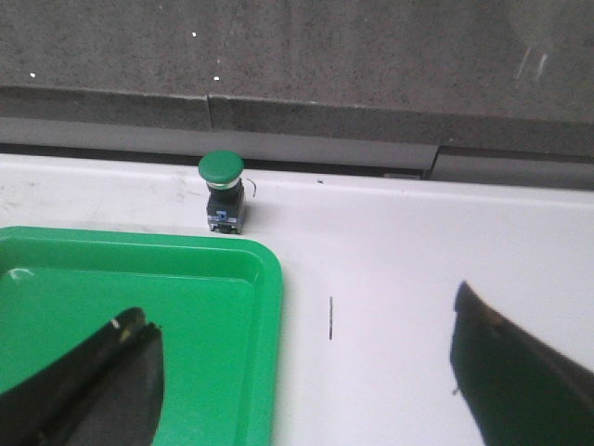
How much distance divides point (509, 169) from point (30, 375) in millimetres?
469

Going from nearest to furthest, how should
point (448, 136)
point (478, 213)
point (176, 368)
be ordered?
point (176, 368) < point (448, 136) < point (478, 213)

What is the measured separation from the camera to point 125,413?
9.8 centimetres

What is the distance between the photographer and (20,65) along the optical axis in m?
0.44

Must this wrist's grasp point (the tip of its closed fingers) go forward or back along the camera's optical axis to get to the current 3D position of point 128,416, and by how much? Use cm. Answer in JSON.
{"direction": "back", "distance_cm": 1.7}

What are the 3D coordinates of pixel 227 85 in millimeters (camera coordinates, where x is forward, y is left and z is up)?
(429, 62, 119)

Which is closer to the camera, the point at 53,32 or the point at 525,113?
the point at 525,113

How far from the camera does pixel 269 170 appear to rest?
49.5 cm

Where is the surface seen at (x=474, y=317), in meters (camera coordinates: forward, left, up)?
(0.101, -0.040, -0.023)

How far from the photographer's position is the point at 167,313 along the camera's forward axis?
0.37 meters

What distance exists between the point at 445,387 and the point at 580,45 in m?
0.40

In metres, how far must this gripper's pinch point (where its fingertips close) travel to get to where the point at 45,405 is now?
0.06

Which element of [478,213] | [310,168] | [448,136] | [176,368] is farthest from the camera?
[310,168]

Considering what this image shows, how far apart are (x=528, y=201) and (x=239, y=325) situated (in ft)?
1.04

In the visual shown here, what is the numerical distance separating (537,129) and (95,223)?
0.42 metres

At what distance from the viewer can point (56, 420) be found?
0.07 m

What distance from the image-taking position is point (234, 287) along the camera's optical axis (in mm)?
393

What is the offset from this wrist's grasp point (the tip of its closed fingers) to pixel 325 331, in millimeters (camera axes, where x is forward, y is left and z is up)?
(255, -22, -65)

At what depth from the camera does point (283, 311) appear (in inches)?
15.02

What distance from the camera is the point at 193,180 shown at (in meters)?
0.48

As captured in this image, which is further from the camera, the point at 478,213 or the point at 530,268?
the point at 478,213

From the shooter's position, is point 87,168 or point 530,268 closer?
point 530,268

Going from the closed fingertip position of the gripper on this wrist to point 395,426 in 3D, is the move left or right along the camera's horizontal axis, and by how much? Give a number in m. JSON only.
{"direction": "right", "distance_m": 0.069}

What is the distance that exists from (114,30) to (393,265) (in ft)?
1.23

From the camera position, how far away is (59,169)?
48.1 cm

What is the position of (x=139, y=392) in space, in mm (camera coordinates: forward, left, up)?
(104, 35, -41)

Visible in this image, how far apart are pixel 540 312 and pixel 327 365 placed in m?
0.19
